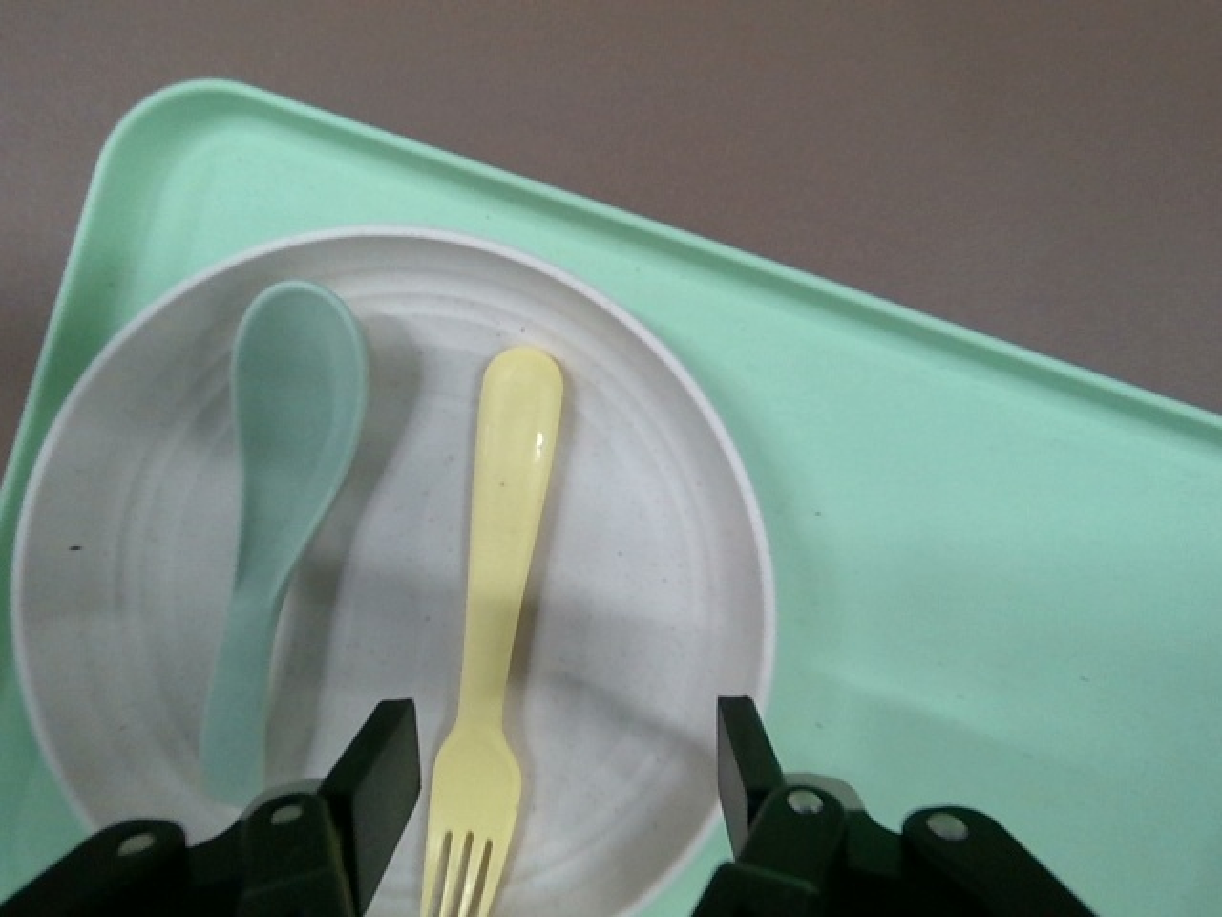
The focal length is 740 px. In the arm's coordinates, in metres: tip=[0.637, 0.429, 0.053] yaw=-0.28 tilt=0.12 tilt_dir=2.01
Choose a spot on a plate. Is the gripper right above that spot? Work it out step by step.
Plate: at (652, 606)
Spot straight below the gripper: (589, 666)
Error right in the image ≈ 0.018 m
Error up in the image ≈ 0.017 m
Image right, in the arm's axes = (cos(yaw), sin(yaw)) = (cos(-0.28), sin(-0.28)) = (0.961, -0.276)
Image up, in the arm's axes = (-sin(yaw), cos(yaw)) = (0.276, 0.961)
Move = error right × image right + error up × image up = 0.018 × (0.961, -0.276) + 0.017 × (0.276, 0.961) = (0.022, 0.011) m
New position = tip + move = (0.637, 0.429) + (0.022, 0.011) = (0.659, 0.440) m
Distance to move = √(0.022² + 0.011²) = 0.025 m
Lined up (within 0.02 m)? 0.025 ≥ 0.02, so no
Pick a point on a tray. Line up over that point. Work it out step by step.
Tray: at (995, 516)
Spot straight below the gripper: (589, 666)
Error right in the image ≈ 0.114 m
Error up in the image ≈ 0.042 m
Image right, in the arm's axes = (cos(yaw), sin(yaw)) = (cos(-0.28), sin(-0.28)) = (0.961, -0.276)
Image up, in the arm's axes = (-sin(yaw), cos(yaw)) = (0.276, 0.961)
Move = error right × image right + error up × image up = 0.114 × (0.961, -0.276) + 0.042 × (0.276, 0.961) = (0.121, 0.009) m
New position = tip + move = (0.637, 0.429) + (0.121, 0.009) = (0.758, 0.438) m
Distance to move = √(0.121² + 0.009²) = 0.121 m
Lined up before the move (within 0.02 m)? 0.121 ≥ 0.02, so no
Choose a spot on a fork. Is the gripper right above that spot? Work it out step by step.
Fork: at (478, 774)
Spot straight below the gripper: (589, 666)
Error right in the image ≈ -0.030 m
Error up in the image ≈ -0.027 m
Image right, in the arm's axes = (cos(yaw), sin(yaw)) = (cos(-0.28), sin(-0.28)) = (0.961, -0.276)
Image up, in the arm's axes = (-sin(yaw), cos(yaw)) = (0.276, 0.961)
Move = error right × image right + error up × image up = -0.030 × (0.961, -0.276) + (-0.027) × (0.276, 0.961) = (-0.036, -0.018) m
New position = tip + move = (0.637, 0.429) + (-0.036, -0.018) = (0.601, 0.411) m
Distance to move = √((-0.036)² + (-0.018)²) = 0.040 m
Lined up (within 0.02 m)? 0.040 ≥ 0.02, so no
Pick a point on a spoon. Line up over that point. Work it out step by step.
Spoon: at (298, 367)
Spot straight below the gripper: (589, 666)
Error right in the image ≈ -0.072 m
Error up in the image ≈ 0.084 m
Image right, in the arm's axes = (cos(yaw), sin(yaw)) = (cos(-0.28), sin(-0.28)) = (0.961, -0.276)
Image up, in the arm's axes = (-sin(yaw), cos(yaw)) = (0.276, 0.961)
Move = error right × image right + error up × image up = -0.072 × (0.961, -0.276) + 0.084 × (0.276, 0.961) = (-0.046, 0.101) m
New position = tip + move = (0.637, 0.429) + (-0.046, 0.101) = (0.591, 0.530) m
Distance to move = √((-0.046)² + 0.101²) = 0.111 m
Lined up before the move (within 0.02 m)? 0.111 ≥ 0.02, so no
